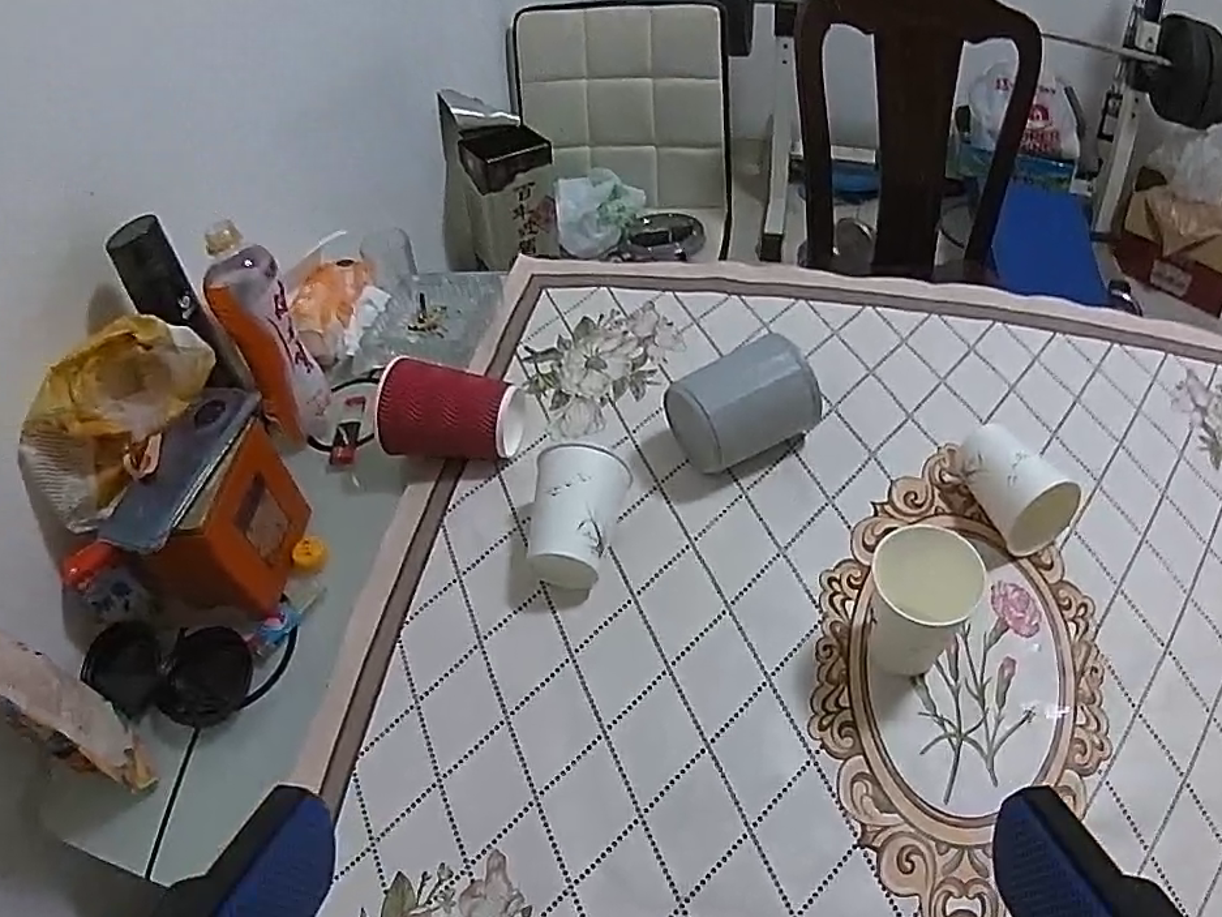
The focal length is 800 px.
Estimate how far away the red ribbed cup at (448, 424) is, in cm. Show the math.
Real size ≈ 7.6 cm
Opposite edges: (443, 459), (458, 368)
Size in pixels = √((458 - 443)² + (459 - 368)²) = 92 px
Distance from the camera = focal length · real size / size in pixels = 800 · 7.6 / 92 = 66.1 cm
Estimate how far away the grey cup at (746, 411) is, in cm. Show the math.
Real size ≈ 8.4 cm
Opposite edges: (718, 359), (769, 453)
Size in pixels = √((769 - 718)² + (453 - 359)²) = 107 px
Distance from the camera = focal length · real size / size in pixels = 800 · 8.4 / 107 = 62.8 cm
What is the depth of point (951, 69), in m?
1.10
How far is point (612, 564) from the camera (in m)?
0.60
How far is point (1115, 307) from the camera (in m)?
1.71
